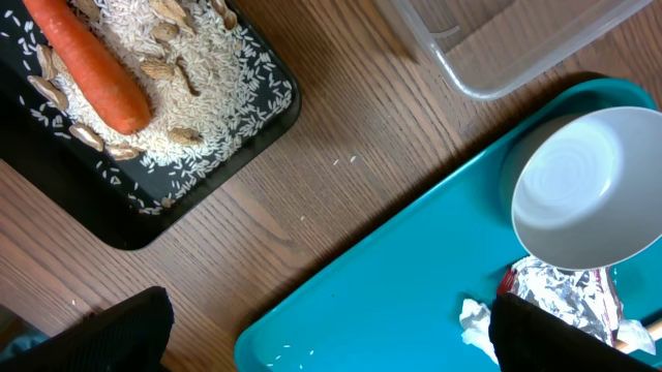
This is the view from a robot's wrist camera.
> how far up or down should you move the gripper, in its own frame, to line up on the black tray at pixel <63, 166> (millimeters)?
Down by 24 mm.
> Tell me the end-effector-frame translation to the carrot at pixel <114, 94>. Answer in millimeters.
Left by 140 mm, then up by 31 mm, then forward by 147 mm.
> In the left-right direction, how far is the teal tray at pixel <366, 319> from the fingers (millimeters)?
Right by 33 mm.
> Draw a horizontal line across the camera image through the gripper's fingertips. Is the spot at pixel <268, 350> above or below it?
Below.
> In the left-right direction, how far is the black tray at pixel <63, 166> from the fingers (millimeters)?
Left by 201 mm.
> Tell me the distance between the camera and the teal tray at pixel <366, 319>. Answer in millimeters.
320 mm.
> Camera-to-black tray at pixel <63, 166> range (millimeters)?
249 mm.
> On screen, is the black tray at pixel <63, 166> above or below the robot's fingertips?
Above.
